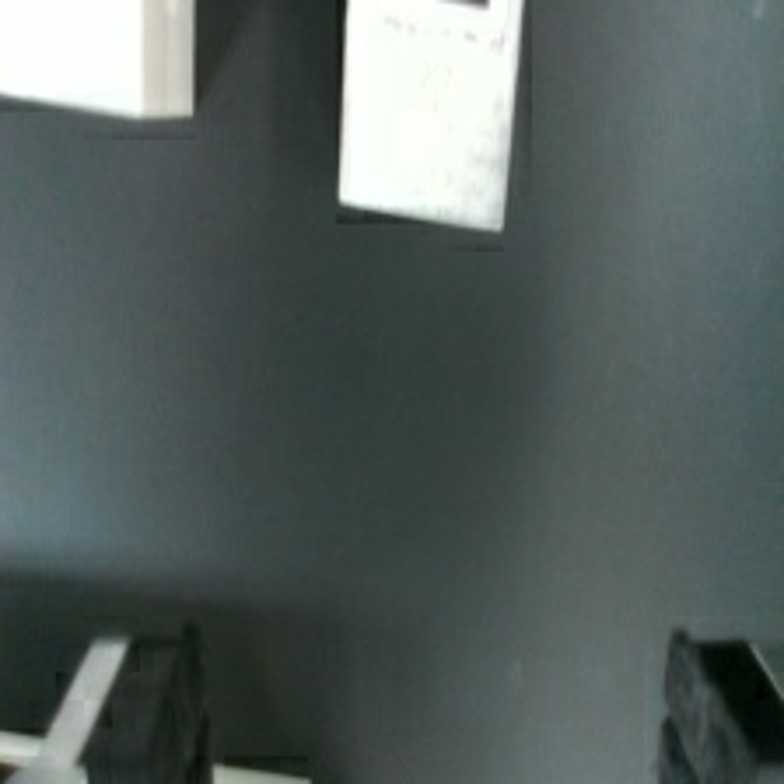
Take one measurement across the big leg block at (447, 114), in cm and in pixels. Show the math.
Physical size ≈ 3.0 cm
Edge pixels: (340, 109), (511, 117)
Apparent size = √((511 - 340)² + (117 - 109)²) = 171 px
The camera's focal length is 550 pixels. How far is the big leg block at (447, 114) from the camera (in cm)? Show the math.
Depth = focal length × physical size / apparent size = 550 × 3.0 / 171 = 9.6 cm
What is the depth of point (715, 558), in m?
0.149
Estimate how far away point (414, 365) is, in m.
0.137
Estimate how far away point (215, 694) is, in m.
0.147
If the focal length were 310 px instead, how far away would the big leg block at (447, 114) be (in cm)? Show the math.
Depth = focal length × physical size / apparent size = 310 × 3.0 / 171 = 5.4 cm
